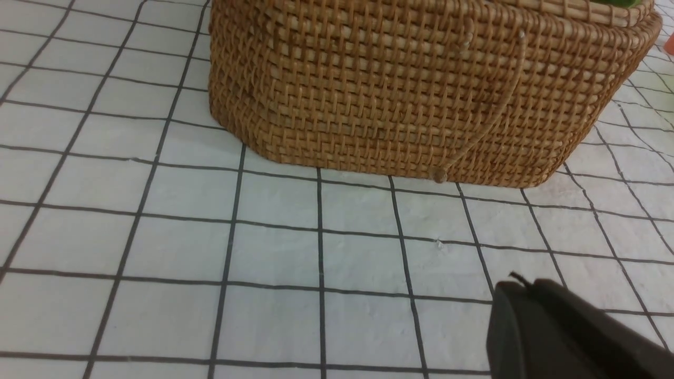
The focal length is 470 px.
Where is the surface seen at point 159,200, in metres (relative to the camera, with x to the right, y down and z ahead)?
(-0.100, 0.003, 0.264)

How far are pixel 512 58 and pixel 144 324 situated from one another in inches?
8.70

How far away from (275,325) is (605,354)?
0.533 feet

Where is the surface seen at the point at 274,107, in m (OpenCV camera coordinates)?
(-0.037, -0.050, 0.267)

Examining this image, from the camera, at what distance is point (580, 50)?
9.79 inches

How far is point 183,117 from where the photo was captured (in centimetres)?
31.5

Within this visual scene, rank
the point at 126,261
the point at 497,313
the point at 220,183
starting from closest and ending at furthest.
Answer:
the point at 497,313 < the point at 126,261 < the point at 220,183

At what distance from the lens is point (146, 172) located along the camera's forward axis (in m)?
0.277

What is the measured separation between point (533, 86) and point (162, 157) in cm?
21.7

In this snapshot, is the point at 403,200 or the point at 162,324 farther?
the point at 403,200

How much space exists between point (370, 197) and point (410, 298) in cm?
7.5

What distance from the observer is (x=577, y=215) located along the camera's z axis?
337 millimetres

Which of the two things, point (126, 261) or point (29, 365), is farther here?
point (126, 261)

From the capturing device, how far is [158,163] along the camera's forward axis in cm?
28.3

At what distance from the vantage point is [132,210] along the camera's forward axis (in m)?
0.255

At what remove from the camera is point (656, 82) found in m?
0.543

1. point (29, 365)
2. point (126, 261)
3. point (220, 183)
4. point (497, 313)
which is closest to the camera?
point (497, 313)

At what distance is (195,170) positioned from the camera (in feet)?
0.937

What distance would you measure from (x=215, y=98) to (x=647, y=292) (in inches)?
11.63

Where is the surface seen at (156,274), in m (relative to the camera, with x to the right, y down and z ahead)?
(-0.089, 0.038, 0.230)

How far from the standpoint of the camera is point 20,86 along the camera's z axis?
12.03 inches

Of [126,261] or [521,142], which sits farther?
[521,142]

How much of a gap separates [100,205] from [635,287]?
1.043ft
